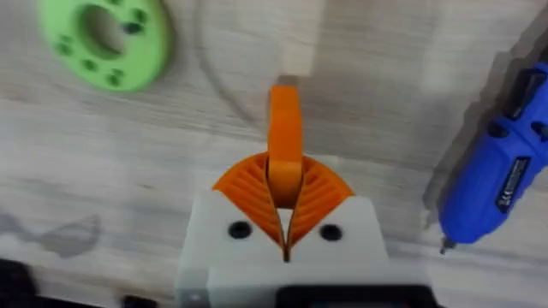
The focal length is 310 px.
In this photo, does pixel x=108, y=186 lie less than 55 centimetres from the point the shot was taken from? Return a boolean.

True

How far away does pixel x=342, y=33 sit from the point where this was shot in cm? A rough figure will do. Tell me briefly.

It's roughly 23 centimetres from the lens.

Next: pixel x=110, y=132 or pixel x=408, y=27, which is closer to the camera? Tell me briefly.

Pretty sure it's pixel x=408, y=27.

